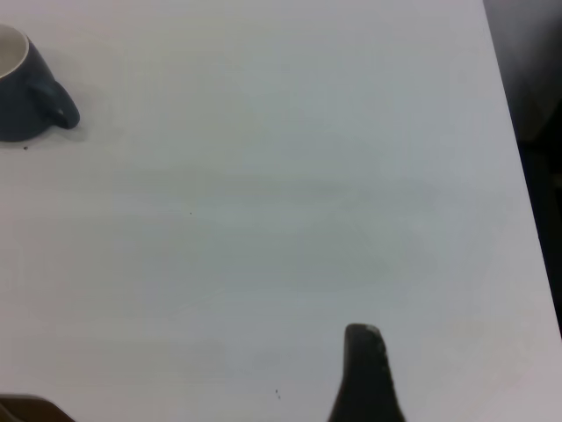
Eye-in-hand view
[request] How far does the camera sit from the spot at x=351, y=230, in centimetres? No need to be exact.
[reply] Its depth is about 53 centimetres.
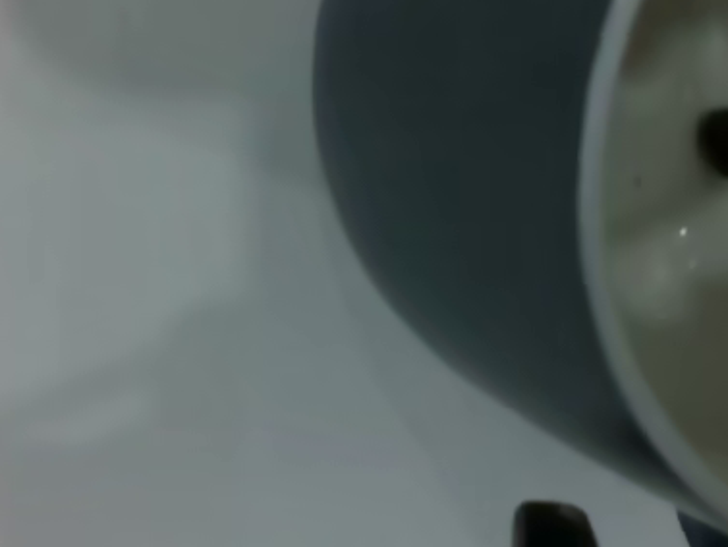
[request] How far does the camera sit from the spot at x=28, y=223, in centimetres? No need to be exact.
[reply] Its depth is about 18 centimetres.
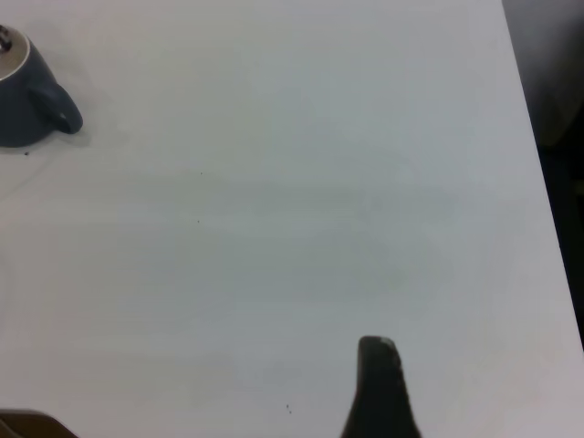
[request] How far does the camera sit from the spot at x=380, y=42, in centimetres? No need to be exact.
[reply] Its depth is about 65 centimetres.
